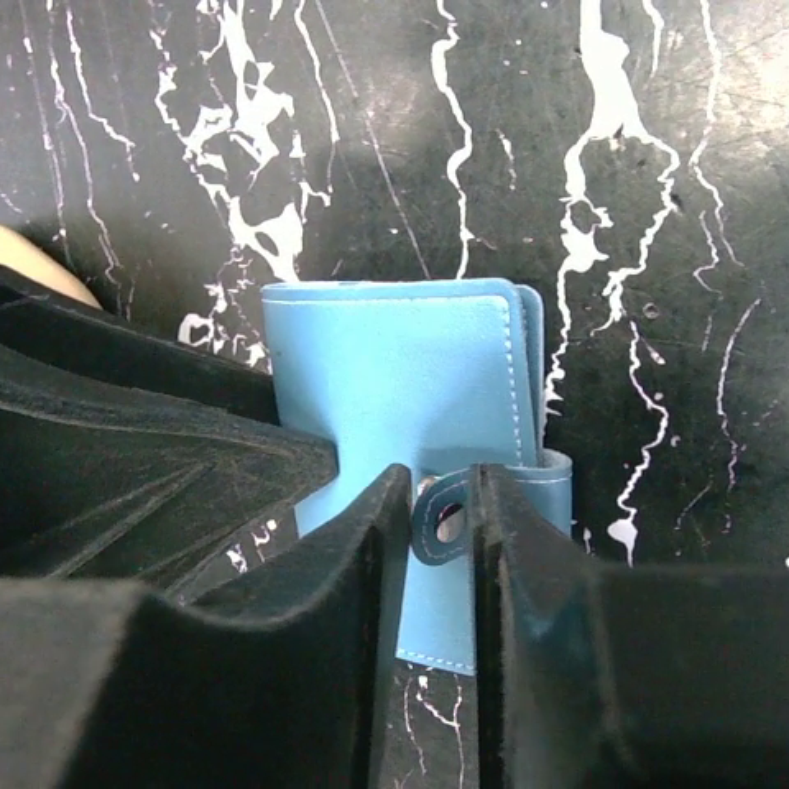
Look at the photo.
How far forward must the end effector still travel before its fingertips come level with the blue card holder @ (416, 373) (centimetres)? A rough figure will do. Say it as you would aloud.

Two centimetres.

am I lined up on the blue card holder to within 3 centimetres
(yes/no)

Yes.

